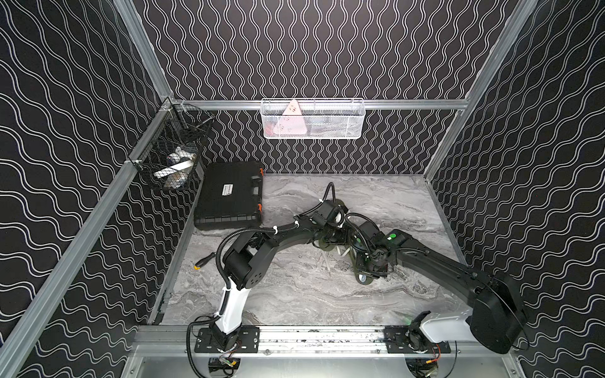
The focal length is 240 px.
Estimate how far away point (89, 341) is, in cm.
60.3
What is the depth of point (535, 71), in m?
0.686
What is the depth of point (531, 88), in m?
0.691
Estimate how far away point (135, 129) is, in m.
0.766
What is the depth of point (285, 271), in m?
0.914
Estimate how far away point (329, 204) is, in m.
0.756
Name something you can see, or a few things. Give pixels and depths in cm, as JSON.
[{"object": "white wire basket", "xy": [330, 122], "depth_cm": 96.6}, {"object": "black wire basket", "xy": [169, 155], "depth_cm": 85.6}, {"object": "white items in black basket", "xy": [179, 163], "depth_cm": 76.1}, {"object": "screwdriver black yellow handle", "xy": [202, 261], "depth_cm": 91.5}, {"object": "pink triangle card", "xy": [284, 124], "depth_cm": 89.7}, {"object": "black tool case", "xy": [230, 195], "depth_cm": 105.4}]
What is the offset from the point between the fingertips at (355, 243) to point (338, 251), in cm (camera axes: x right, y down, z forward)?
-5.7, 4.3, 5.5
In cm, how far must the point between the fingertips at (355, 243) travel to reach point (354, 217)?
12.1
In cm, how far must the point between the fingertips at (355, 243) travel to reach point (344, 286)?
16.7
